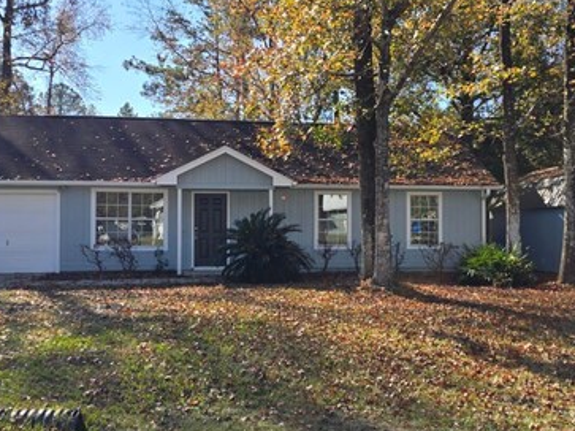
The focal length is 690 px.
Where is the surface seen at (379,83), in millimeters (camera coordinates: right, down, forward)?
(1682, -2422, 12512)

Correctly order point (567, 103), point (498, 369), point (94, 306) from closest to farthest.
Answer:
point (498, 369), point (94, 306), point (567, 103)

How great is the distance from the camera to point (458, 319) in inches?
373

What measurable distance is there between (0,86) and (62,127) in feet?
33.5

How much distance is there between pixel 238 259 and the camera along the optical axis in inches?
588

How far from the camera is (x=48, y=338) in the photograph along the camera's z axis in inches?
318

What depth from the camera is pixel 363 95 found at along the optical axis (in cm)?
1317

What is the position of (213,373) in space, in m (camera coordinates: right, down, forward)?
(-0.70, 1.50, 6.68)

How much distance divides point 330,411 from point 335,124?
8.51 meters

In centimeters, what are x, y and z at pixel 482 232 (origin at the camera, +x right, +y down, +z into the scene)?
(506, 43, 1754)

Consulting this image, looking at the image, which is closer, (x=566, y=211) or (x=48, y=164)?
(x=566, y=211)

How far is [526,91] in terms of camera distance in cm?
1653

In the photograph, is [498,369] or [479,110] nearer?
[498,369]

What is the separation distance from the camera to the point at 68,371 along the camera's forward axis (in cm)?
664

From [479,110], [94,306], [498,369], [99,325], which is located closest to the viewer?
[498,369]

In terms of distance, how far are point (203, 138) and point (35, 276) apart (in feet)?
19.2

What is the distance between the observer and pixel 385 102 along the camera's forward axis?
40.8 ft

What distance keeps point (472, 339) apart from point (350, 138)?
1047 cm

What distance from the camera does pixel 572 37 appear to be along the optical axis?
45.2 ft

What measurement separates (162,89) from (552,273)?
18.6 meters

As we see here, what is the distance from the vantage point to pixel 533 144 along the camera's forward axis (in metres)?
23.8

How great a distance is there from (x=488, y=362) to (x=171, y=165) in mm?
11899

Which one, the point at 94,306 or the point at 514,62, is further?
the point at 514,62
